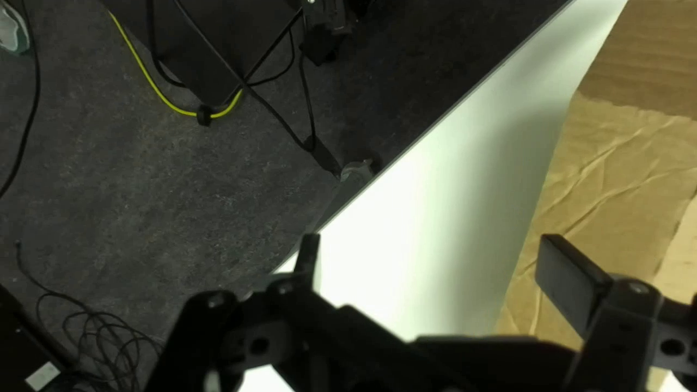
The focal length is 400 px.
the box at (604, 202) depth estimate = 19.9 cm
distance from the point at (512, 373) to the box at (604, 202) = 15.0 cm
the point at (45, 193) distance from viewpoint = 136.7 cm
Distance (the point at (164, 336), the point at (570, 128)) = 163.5 cm
